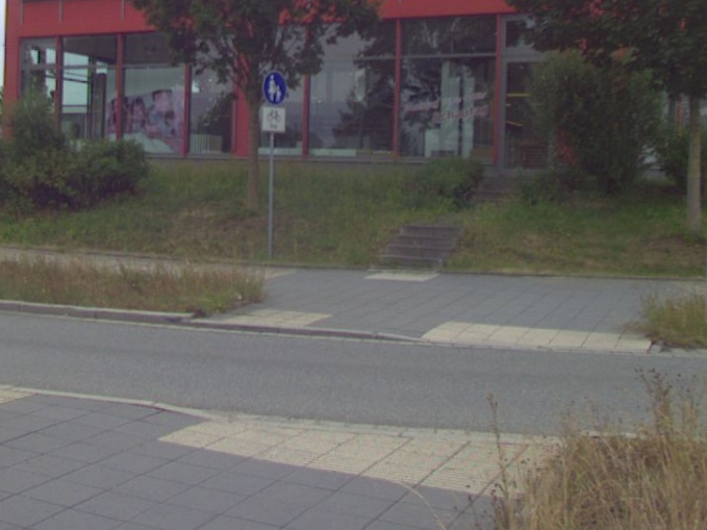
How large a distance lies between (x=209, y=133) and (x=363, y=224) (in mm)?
10824

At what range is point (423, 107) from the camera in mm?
25643

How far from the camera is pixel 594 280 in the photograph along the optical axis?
15695mm

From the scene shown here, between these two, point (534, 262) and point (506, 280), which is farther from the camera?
point (534, 262)

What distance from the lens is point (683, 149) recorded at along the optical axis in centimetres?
2098

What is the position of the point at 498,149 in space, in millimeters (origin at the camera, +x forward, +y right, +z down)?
(24961, 3276, -2630)

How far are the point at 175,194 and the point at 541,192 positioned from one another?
7541 mm

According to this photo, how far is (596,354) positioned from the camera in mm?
9894

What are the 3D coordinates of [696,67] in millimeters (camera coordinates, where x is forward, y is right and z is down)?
(17654, 5403, -3128)

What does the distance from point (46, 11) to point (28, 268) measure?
62.9 ft

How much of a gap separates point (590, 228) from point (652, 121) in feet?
11.4

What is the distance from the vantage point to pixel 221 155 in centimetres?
2757

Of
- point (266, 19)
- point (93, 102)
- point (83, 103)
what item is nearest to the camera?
point (266, 19)

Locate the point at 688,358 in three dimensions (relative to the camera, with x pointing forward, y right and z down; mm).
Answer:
(9715, 2830, 756)

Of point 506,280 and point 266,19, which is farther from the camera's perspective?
point 266,19

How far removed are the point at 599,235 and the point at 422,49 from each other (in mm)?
12056

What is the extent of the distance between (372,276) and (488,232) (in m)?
3.15

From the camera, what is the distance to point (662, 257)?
56.6 feet

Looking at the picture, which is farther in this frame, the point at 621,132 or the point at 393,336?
the point at 621,132

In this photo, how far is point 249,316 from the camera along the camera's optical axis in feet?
37.8

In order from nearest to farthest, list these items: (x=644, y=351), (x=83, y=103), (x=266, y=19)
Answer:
(x=644, y=351) → (x=266, y=19) → (x=83, y=103)

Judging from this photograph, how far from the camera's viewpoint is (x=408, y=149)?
2942 cm

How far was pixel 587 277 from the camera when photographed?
52.6 feet
